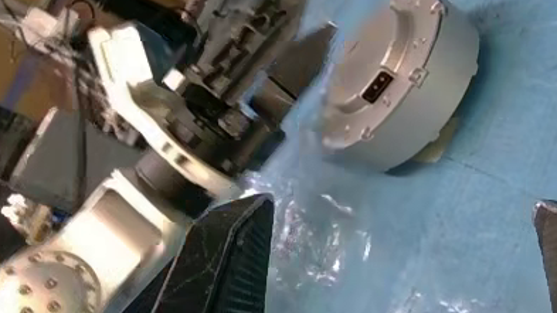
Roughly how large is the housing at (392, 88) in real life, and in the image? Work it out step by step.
True size ≈ 9.0 cm
Edges: (351, 160), (444, 0)
Size in pixels = √((444 - 351)² + (160 - 0)²) = 185 px
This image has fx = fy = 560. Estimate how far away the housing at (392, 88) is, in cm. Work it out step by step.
Depth = focal length × true size / size in pixels = 560 × 9.0 / 185 = 27.2 cm
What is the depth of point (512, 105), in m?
0.26
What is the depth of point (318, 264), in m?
0.34
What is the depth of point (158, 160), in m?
0.28
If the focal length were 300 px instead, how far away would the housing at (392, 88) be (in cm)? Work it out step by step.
Depth = focal length × true size / size in pixels = 300 × 9.0 / 185 = 14.6 cm
